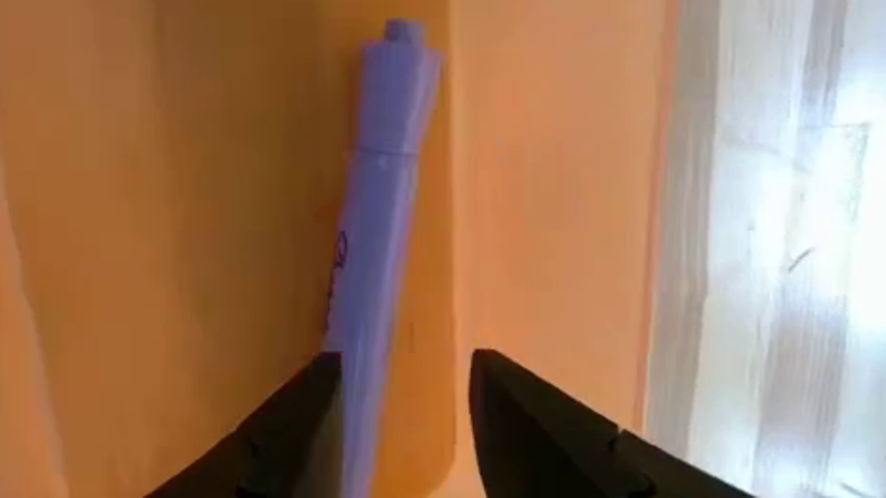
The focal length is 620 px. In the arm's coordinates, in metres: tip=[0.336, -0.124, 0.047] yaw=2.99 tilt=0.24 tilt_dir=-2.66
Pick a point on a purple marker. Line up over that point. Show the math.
Purple marker: at (372, 252)
Going straight down, the gripper lands at: (370, 315)
Error right in the picture ~ 0.001 m
Error up in the picture ~ 0.015 m
Picture right, in the arm's axes = (cos(yaw), sin(yaw)) = (cos(2.99), sin(2.99)) = (-0.989, 0.151)
Picture up, in the arm's axes = (-sin(yaw), cos(yaw)) = (-0.151, -0.989)
Move = error right * picture right + error up * picture up = 0.001 * (-0.989, 0.151) + 0.015 * (-0.151, -0.989) = (-0.003, -0.015) m
New position = tip + move = (0.336, -0.124) + (-0.003, -0.015) = (0.333, -0.139) m
Length of the move = sqrt((-0.003)**2 + (-0.015)**2) = 0.015 m
Lined up already (within 0.02 m)? 0.015 < 0.02, so yes
